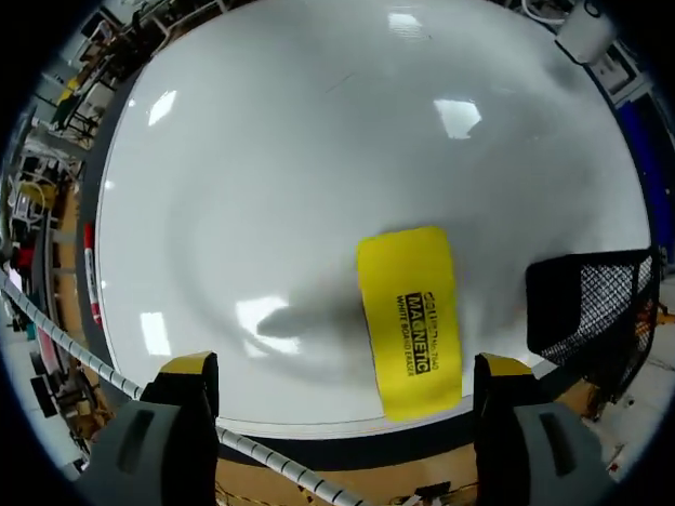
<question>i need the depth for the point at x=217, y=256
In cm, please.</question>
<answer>Approximately 14.9 cm.</answer>
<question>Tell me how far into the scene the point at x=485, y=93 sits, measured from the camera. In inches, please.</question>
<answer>Roughly 5.3 in from the viewpoint.</answer>
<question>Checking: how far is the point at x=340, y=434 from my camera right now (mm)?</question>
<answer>I'd say 133 mm.</answer>
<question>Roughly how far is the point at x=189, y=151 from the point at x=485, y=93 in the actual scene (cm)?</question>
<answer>About 27.0 cm, straight-line.</answer>
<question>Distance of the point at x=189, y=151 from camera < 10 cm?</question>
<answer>nope</answer>
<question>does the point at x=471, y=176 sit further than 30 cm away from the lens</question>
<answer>nope</answer>
